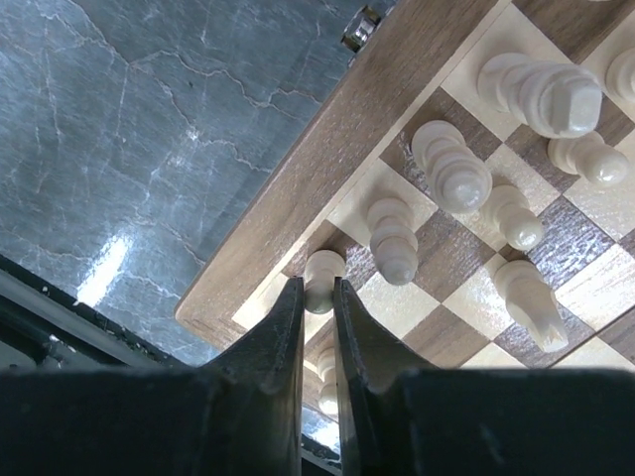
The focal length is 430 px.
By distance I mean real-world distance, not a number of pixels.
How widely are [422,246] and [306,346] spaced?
6.9 centimetres

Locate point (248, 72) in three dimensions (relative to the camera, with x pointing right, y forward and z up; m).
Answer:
(-0.027, 0.167, 0.064)

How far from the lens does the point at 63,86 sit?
176 millimetres

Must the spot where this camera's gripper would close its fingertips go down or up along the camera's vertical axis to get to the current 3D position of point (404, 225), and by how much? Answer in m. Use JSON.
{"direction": "up", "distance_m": 0.022}

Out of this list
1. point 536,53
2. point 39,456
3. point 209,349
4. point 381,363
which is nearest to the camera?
point 39,456

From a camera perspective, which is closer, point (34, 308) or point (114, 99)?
point (114, 99)

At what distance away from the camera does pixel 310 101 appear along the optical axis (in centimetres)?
16.9

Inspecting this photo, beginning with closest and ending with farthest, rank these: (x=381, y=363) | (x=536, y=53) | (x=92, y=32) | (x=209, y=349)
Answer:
1. (x=381, y=363)
2. (x=536, y=53)
3. (x=92, y=32)
4. (x=209, y=349)

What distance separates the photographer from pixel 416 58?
0.446 ft

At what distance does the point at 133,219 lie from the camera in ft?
0.656

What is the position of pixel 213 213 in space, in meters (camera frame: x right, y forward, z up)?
(-0.047, 0.195, 0.011)

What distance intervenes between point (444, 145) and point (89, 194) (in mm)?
159

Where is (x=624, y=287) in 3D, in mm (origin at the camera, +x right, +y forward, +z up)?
(120, 163, -19)

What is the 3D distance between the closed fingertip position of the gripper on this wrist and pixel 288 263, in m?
0.028

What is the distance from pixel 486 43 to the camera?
0.433ft

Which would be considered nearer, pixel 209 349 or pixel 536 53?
pixel 536 53

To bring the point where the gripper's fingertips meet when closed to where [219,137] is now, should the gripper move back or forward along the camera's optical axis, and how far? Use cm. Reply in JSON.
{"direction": "forward", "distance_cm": 3.0}

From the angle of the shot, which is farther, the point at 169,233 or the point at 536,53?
the point at 169,233

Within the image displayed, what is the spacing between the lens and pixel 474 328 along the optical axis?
0.178 metres

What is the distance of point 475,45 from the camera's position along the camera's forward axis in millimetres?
132

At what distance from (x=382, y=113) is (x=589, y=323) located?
0.399 feet

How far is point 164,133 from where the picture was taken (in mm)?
180

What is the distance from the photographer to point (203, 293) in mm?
184

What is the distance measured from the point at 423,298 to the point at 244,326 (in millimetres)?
78

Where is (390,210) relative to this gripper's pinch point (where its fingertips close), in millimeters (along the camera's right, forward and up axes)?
(25, 3, 28)

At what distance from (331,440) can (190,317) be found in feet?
0.408
